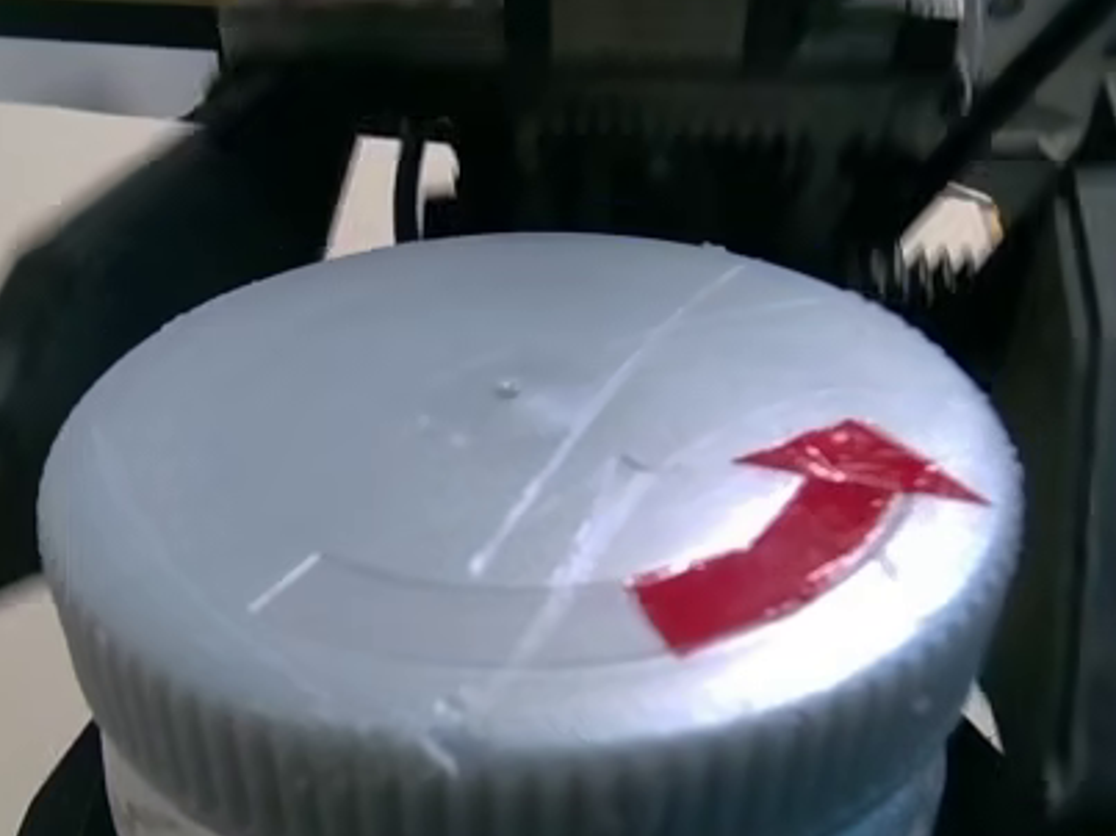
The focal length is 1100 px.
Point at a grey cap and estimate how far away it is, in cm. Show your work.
Position in the image: (499, 571)
Opposite edges: (45, 570), (1009, 570)
Size in the image = 1009 - 45 = 964 px
Physical size ≈ 5.7 cm
Distance = focal length · physical size / size in the image = 1100 · 5.7 / 964 = 6.5 cm
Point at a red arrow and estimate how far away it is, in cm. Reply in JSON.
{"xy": [854, 469], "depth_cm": 6.7}
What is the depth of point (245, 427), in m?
0.07
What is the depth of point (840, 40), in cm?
12.6
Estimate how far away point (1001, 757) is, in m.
0.08
